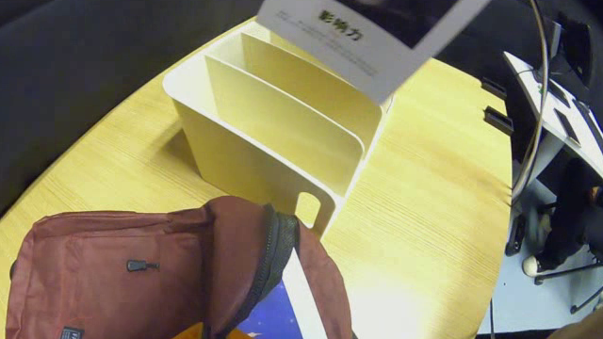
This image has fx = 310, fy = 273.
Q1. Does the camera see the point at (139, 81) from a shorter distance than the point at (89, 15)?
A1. no

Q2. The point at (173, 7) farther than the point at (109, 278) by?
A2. approximately 9.2 in

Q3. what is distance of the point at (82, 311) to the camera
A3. approximately 8.6 in

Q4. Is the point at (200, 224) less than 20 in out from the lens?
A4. yes

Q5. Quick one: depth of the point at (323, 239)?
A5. approximately 15.9 in

